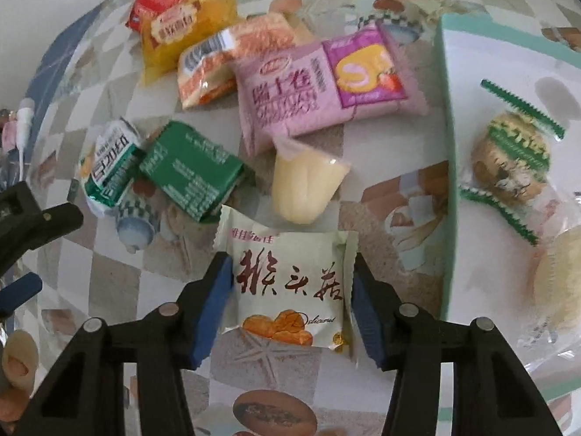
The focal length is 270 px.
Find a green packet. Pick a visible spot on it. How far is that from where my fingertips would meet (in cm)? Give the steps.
Where the fingertips would meet: pixel (287, 261), depth ≈ 12.9 cm
Green packet: pixel (193, 169), depth ≈ 14.8 cm
Ahead = object depth - fingertip depth = 14.8 - 12.9 = 1.9 cm
Right of the fingertips ≈ -5.4 cm
Down from the fingertips ≈ -4.6 cm
Total distance = √(ahead² + right² + down²) = √(1.9² + (-5.4)² + (-4.6)²) = 7.3 cm
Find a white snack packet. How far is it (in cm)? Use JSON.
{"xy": [293, 280], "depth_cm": 11.1}
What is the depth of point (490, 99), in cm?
13.2
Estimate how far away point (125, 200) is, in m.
0.191
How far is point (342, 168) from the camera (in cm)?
12.3
